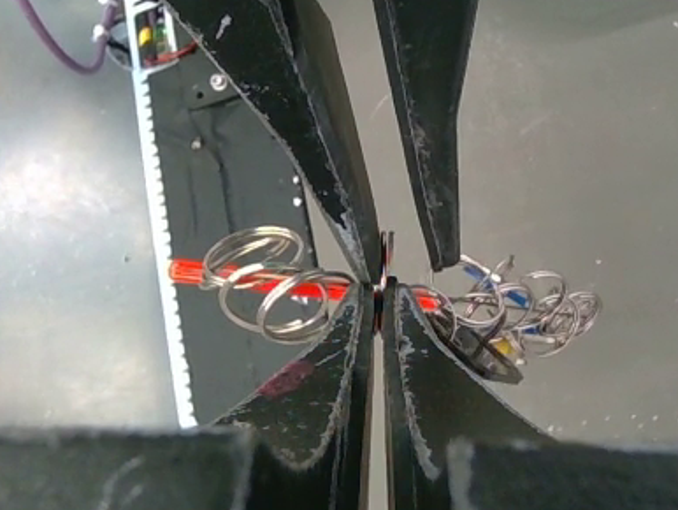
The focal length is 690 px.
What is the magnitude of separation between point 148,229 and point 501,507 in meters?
0.554

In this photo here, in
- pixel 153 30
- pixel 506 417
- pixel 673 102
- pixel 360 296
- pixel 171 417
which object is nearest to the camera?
pixel 506 417

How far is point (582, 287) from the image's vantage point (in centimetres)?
44.2

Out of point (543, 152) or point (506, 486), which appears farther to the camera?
point (543, 152)

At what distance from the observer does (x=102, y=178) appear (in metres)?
0.585

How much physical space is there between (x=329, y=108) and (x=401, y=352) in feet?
0.138

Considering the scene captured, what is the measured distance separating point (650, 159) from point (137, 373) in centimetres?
40.7

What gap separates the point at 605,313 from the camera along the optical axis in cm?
43.5

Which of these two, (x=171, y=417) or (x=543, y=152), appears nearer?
(x=543, y=152)

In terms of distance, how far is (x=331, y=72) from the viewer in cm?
12.4

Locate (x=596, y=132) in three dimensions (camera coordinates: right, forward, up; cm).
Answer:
(17.4, 44.8, 8.2)

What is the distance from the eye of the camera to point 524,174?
0.463 meters

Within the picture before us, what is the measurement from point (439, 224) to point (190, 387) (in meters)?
0.436

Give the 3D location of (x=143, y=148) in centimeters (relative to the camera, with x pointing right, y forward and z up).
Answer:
(-16.0, 57.5, 8.8)

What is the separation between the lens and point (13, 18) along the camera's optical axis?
2.114ft

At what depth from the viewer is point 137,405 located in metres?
0.548

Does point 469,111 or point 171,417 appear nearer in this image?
point 469,111

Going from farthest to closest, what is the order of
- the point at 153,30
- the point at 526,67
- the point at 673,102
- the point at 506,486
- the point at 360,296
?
the point at 153,30 > the point at 526,67 > the point at 673,102 > the point at 360,296 > the point at 506,486

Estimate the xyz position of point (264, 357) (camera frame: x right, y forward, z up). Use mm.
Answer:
(-53, 514, -74)

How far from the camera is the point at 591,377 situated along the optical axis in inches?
17.10

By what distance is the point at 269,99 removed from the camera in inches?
4.29

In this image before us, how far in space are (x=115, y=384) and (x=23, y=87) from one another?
11.09 inches

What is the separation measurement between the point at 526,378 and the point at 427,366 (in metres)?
0.371
